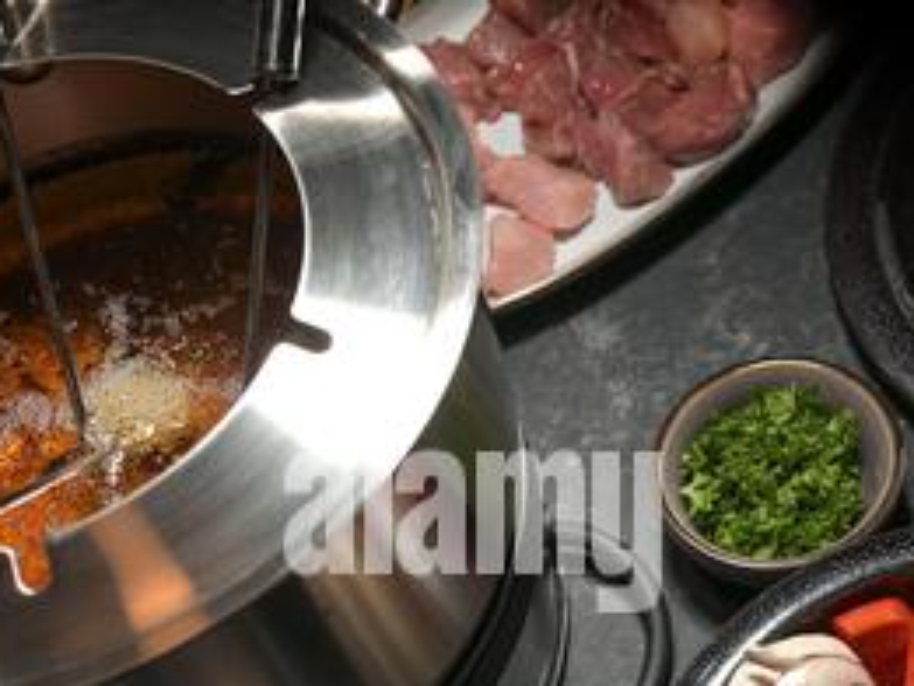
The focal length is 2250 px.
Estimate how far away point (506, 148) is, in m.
0.797
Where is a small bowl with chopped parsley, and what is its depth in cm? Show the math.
Position in the image: (779, 467)
Endpoints: (667, 509), (898, 421)
Span in pixels = sqrt((898 - 667)^2 + (509 - 421)^2) = 247 px
True span ≈ 7.5 cm
Distance = focal length * true span / span in pixels = 2250 * 7.5 / 247 = 68.3 cm
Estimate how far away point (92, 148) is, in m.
0.614
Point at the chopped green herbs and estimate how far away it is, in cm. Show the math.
Position in the image: (775, 474)
Endpoints: (688, 509), (859, 442)
Span in pixels = sqrt((859 - 688)^2 + (509 - 442)^2) = 184 px
True span ≈ 5.6 cm
Distance = focal length * true span / span in pixels = 2250 * 5.6 / 184 = 68.5 cm
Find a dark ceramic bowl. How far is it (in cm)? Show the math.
Position in the image: (733, 397)
Endpoints: (660, 495), (898, 421)
Span in pixels = sqrt((898 - 660)^2 + (495 - 421)^2) = 249 px
True span ≈ 7.6 cm
Distance = focal length * true span / span in pixels = 2250 * 7.6 / 249 = 68.7 cm
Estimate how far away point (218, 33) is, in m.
0.582
